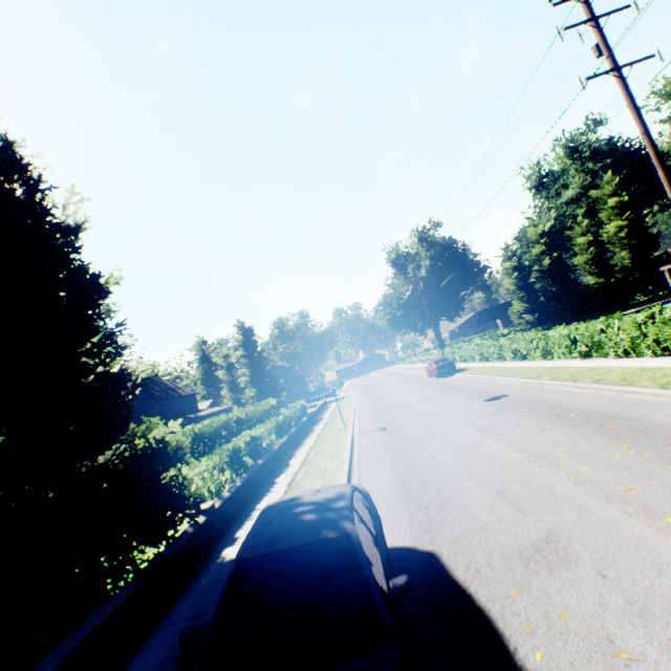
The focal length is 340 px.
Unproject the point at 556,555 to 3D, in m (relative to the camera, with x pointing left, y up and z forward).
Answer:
(-2.93, -2.91, 4.45)

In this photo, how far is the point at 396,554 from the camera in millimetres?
5656

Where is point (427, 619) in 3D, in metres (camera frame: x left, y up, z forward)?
(-1.12, -3.47, 4.11)

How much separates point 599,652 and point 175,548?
714 centimetres

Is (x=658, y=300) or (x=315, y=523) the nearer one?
(x=315, y=523)

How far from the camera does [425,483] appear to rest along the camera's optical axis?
26.6 feet

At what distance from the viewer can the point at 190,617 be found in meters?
5.59

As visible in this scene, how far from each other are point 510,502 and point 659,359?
10632 millimetres

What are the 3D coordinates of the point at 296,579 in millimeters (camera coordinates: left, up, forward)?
(379, -2349, 3232)

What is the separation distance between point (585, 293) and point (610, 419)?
136ft

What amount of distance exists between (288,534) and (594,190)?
61.4 metres

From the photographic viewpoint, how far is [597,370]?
1335cm

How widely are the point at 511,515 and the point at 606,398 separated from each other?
6800 mm

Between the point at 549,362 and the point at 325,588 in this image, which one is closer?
the point at 325,588

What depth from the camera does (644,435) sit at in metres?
6.96

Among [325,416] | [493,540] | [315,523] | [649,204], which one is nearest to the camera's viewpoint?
[315,523]

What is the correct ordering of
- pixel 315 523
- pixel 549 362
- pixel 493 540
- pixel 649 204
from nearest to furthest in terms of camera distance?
pixel 315 523 → pixel 493 540 → pixel 549 362 → pixel 649 204

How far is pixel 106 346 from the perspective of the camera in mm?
7332

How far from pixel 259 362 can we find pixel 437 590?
165ft

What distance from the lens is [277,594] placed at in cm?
314

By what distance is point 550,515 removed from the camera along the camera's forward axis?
5.32 meters

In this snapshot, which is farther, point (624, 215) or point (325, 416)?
point (624, 215)

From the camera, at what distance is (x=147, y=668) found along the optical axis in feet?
15.4
